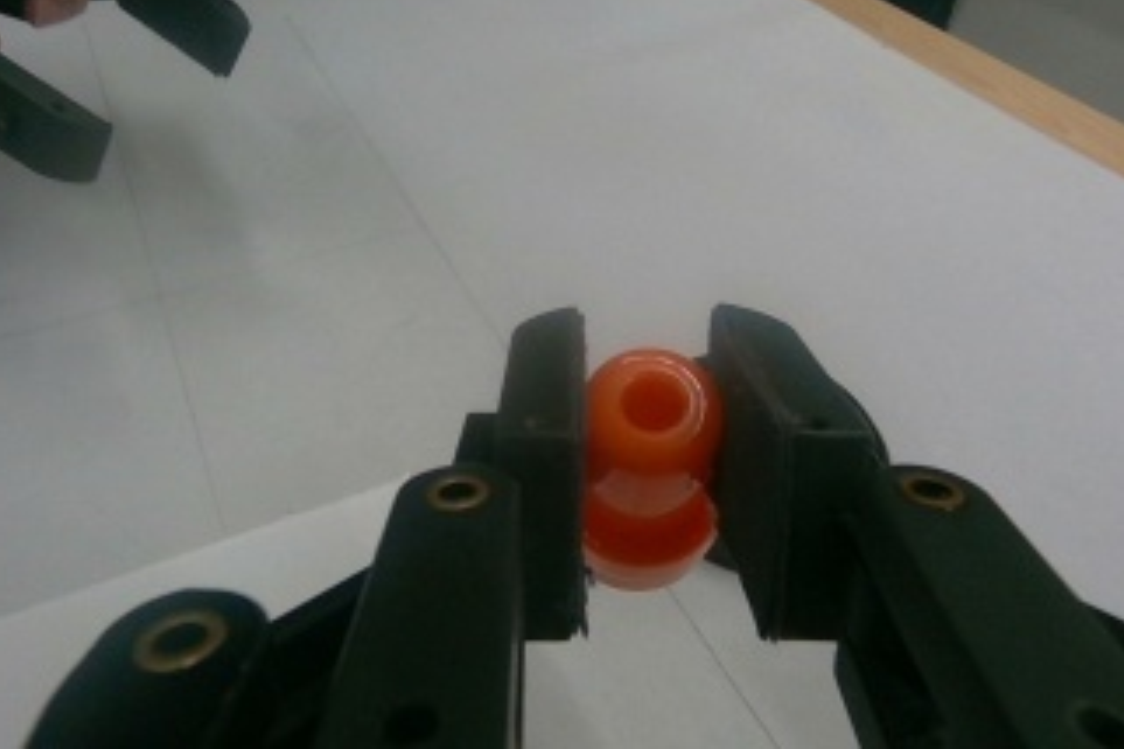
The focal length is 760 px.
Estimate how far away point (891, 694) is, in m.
0.066
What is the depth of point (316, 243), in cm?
27.2
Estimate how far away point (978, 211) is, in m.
0.314
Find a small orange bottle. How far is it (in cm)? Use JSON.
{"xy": [649, 390], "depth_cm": 9.6}
